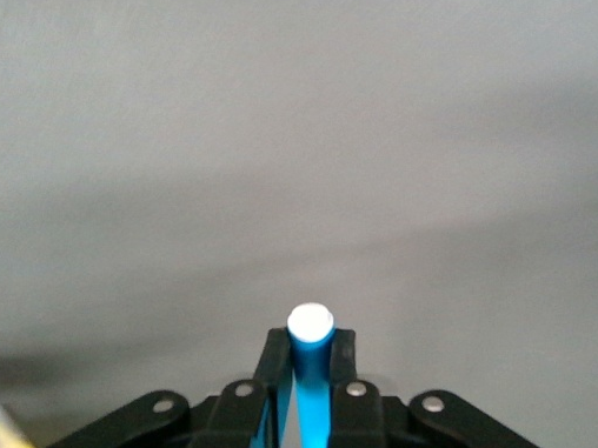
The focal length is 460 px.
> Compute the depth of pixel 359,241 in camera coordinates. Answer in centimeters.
approximately 27.8 centimetres
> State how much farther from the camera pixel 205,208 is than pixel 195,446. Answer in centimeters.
approximately 17.9 centimetres
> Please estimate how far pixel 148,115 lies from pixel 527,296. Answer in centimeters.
approximately 25.9 centimetres
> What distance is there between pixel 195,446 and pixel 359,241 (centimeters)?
approximately 19.6 centimetres
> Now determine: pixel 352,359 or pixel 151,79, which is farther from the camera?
pixel 151,79
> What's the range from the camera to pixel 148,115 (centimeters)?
approximately 25.4 centimetres
